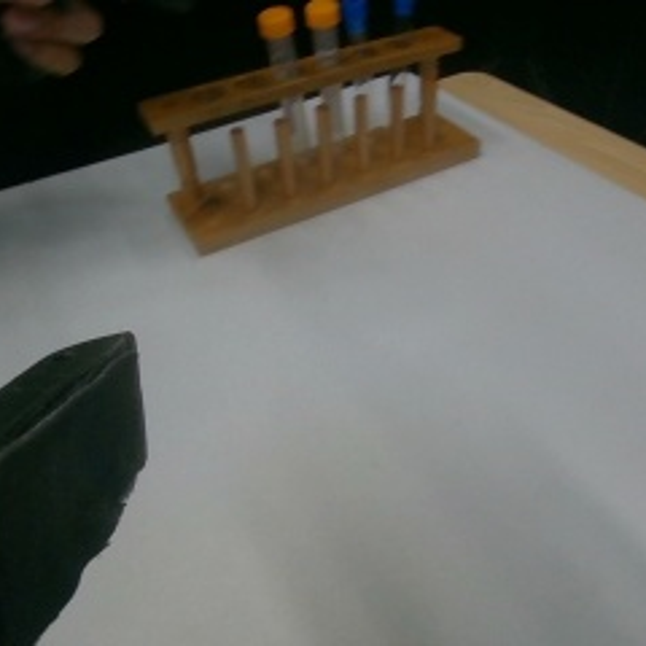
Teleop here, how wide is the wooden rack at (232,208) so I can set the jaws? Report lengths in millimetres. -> 96 mm
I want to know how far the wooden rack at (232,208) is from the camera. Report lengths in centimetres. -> 41.6 cm
